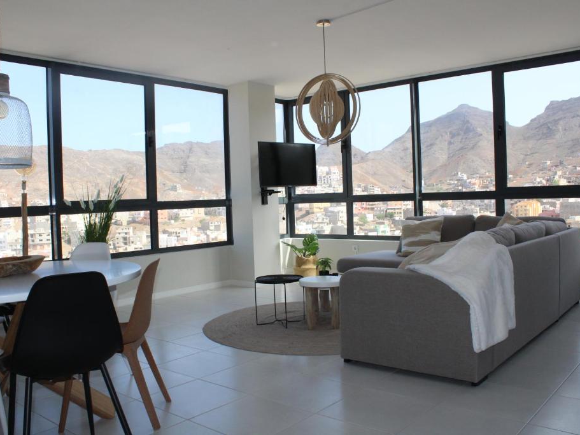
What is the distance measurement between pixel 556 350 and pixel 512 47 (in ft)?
10.8

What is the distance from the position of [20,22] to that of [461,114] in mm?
4836

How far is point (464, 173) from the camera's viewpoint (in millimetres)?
6650

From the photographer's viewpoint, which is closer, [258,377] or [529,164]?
[258,377]

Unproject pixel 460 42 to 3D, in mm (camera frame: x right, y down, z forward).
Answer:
(1679, -1723, 5421)

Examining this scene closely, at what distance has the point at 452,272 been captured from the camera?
10.4 feet

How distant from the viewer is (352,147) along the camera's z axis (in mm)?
7633

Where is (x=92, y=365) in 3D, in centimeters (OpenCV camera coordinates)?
(-83, 62, 229)

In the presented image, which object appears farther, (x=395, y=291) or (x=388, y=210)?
(x=388, y=210)

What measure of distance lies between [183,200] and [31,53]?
7.70ft

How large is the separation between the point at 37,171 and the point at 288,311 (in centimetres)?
285

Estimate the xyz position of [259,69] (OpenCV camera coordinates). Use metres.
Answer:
(-0.35, -1.69, 6.25)

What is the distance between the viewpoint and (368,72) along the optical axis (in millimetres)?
6619

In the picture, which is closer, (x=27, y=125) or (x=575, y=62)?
(x=27, y=125)

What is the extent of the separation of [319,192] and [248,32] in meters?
3.39

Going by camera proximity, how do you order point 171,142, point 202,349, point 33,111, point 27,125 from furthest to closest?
1. point 171,142
2. point 33,111
3. point 202,349
4. point 27,125

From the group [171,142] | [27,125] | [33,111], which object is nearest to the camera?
[27,125]

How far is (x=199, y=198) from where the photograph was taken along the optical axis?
274 inches

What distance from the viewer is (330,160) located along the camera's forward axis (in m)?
7.83

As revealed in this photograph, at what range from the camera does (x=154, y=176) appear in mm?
6424

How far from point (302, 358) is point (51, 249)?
3.03 m

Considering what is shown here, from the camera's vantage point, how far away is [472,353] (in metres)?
3.07

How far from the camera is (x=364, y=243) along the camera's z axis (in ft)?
23.7
